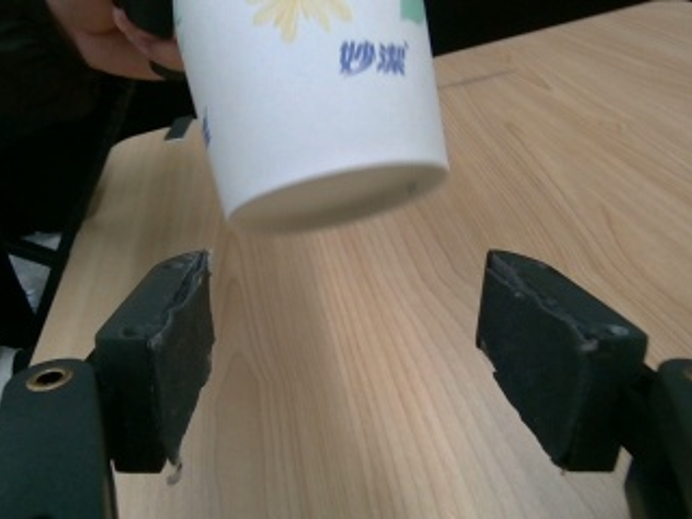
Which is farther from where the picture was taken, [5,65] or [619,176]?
[619,176]

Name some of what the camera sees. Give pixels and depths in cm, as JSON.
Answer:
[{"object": "cup", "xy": [327, 130], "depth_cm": 8.9}]

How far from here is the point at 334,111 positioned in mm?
89

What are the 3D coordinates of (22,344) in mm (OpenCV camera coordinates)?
(-268, 71, 368)

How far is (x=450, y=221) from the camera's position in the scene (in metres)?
0.299

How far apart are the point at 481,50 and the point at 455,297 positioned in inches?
13.40

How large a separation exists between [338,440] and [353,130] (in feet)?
0.503

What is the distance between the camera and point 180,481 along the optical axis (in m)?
0.199

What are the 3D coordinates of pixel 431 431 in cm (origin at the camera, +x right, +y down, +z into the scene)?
(3.6, 7.2, 20.1)

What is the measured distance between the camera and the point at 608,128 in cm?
34.9

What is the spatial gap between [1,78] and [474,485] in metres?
0.304

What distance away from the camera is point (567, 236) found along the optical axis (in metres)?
0.275

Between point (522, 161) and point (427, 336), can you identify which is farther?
point (522, 161)

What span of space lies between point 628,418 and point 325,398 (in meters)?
0.164

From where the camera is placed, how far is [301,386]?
22.6 cm

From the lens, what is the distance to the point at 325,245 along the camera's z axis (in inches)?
11.85

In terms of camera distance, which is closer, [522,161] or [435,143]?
[435,143]

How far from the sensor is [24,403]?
0.058 m
